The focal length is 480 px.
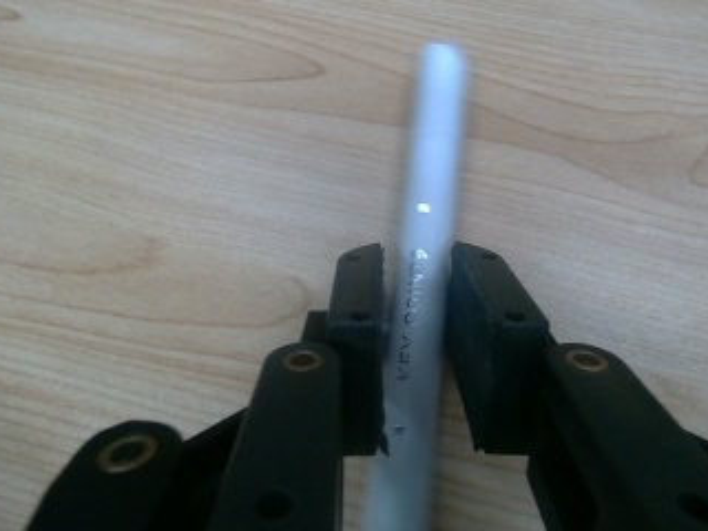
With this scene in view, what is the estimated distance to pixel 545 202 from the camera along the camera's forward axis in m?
0.118

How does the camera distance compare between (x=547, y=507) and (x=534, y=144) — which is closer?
(x=547, y=507)

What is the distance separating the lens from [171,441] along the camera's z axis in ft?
0.200

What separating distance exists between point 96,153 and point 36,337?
0.167 feet

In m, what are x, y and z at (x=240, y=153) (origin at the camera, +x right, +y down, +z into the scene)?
(-0.030, -0.030, 0.130)

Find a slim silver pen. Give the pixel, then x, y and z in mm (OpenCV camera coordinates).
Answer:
(434, 133), at (20, -33, 120)

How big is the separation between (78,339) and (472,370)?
0.095 m

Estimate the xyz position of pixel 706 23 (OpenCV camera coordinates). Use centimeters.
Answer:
(9.7, -6.7, 12.8)

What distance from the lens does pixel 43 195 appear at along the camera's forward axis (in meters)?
0.131

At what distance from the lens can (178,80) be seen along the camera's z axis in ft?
0.454

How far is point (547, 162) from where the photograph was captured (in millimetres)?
120

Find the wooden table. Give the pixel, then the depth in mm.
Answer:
[67,167], 133 mm

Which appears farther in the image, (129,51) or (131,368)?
(129,51)

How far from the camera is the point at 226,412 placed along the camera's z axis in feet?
0.362

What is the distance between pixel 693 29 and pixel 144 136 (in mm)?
153

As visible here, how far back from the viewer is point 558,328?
0.109m

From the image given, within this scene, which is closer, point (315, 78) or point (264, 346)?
point (264, 346)

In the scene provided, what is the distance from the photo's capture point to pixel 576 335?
0.108 meters
